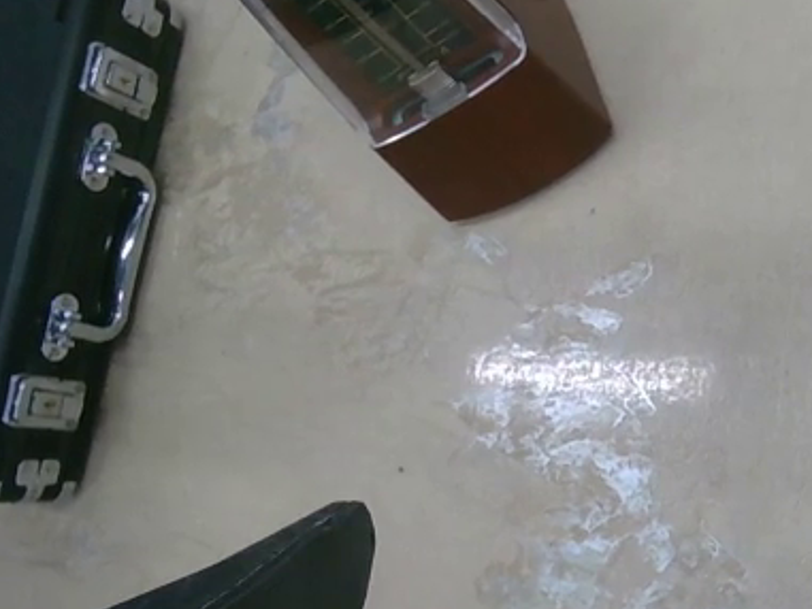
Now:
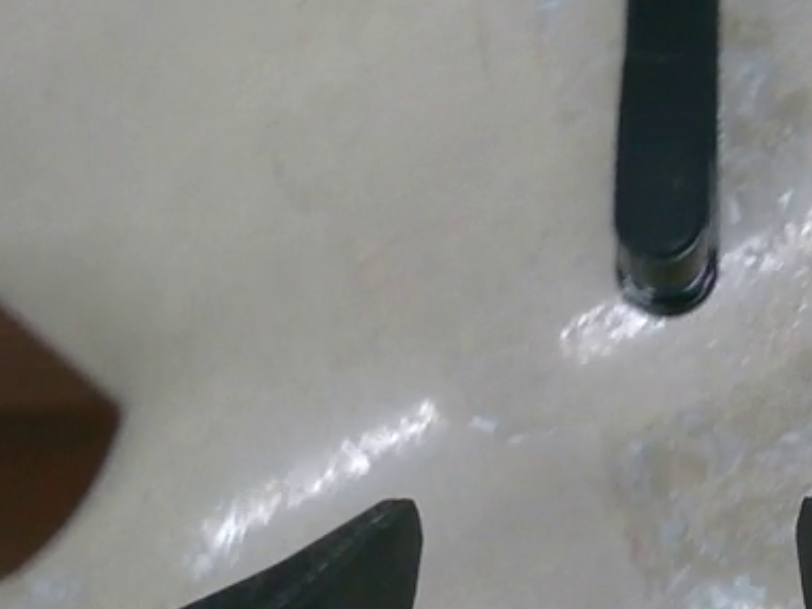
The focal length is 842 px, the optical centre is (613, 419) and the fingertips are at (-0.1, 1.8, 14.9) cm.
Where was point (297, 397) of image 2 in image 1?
[754, 191]
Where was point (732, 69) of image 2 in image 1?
out of view
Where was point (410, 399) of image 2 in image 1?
out of view
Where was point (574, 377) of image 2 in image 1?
out of view
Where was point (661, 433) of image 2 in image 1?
out of view
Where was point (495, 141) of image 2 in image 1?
out of view
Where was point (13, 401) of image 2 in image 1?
[564, 76]
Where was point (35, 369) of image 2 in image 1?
[579, 69]
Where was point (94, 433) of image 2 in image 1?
[588, 139]
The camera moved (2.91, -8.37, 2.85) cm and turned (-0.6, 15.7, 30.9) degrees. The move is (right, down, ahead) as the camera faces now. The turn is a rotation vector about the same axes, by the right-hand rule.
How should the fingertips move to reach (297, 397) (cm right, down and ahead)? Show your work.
In image 1: (754, 191)
Lens distortion: small
Without the rotation = (754, 191) rotated by (0.6, -15.7, -30.9) degrees = (391, 200)
Parallax in y = 200 - 397 = -197 px
Pixels from centre = 200 - 419 = -219 px
Depth = (focal length * move down - pixels from centre * move ahead) / parallax = (842 * (-8.37) - (-219) * 2.85) / (-197) = (-7047.54 - (-624.15)) / (-197) = -6423.39 / (-197) = 32.6 cm
Right of the camera = (x - centre x) * depth / focal length = (297 - 613) * 32.6 / 842 = -12.2 cm
Down from the camera = (y - centre y) * depth / focal length = (397 - 419) * 32.6 / 842 = -0.9 cm
From the fingertips = (right, down, depth) - fingertips = (-12.2, -0.9, 32.6) - (-0.1, 1.8, 14.9) = (-12.1, -2.7, 17.7) cm
If I closed now, would that point be between the fingertips? no
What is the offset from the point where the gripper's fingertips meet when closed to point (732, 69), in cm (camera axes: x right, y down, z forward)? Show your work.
In image 1: out of view, so can't triangulate
Estimated depth: about 29.7 cm
Right of the camera: about 4.2 cm
Down from the camera: about -12.5 cm
From the fingertips = (right, down, depth) - fingertips = (4.2, -12.5, 29.7) - (-0.1, 1.8, 14.9) = (4.3, -14.3, 14.8) cm
If I closed now, would that point be between the fingertips? no
